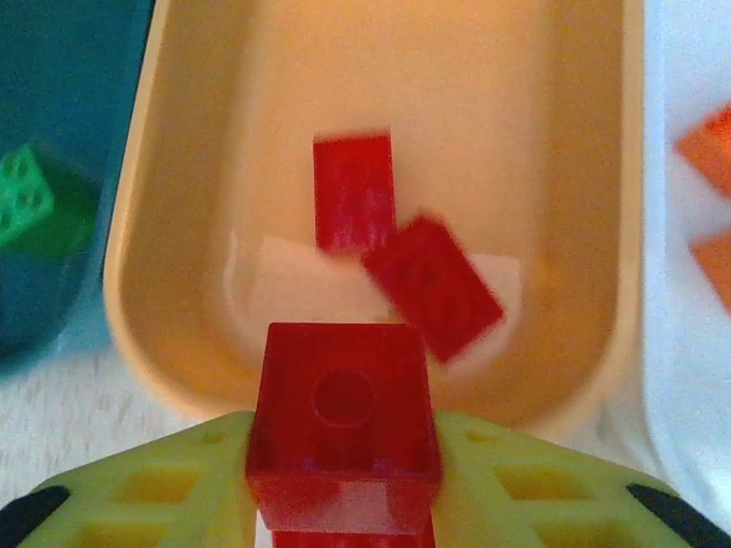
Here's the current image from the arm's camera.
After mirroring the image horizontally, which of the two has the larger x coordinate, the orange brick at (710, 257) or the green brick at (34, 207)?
the green brick
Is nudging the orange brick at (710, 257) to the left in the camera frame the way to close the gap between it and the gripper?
yes
